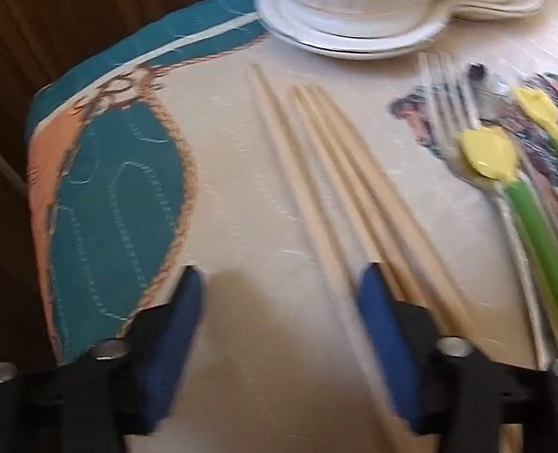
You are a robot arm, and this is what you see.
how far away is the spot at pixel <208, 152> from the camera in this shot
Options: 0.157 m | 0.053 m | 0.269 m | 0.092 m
0.157 m

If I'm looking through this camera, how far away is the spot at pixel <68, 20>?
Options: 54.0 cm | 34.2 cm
34.2 cm

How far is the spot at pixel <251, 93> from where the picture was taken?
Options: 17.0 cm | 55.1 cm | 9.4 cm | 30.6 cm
17.0 cm

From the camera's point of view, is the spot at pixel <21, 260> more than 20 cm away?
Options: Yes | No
Yes

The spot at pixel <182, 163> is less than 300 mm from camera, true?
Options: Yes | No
Yes

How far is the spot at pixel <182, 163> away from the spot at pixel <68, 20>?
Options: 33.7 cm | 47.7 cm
33.7 cm

